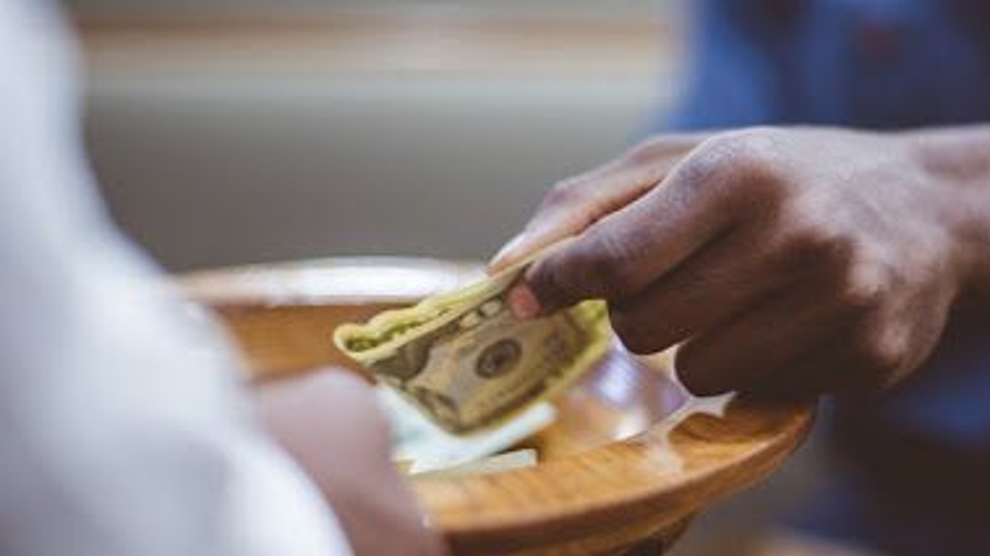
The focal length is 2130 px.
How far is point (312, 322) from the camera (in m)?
0.752
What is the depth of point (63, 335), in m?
0.483
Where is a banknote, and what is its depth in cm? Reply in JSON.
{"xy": [476, 353], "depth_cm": 65.3}
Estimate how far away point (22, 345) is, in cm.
47.9
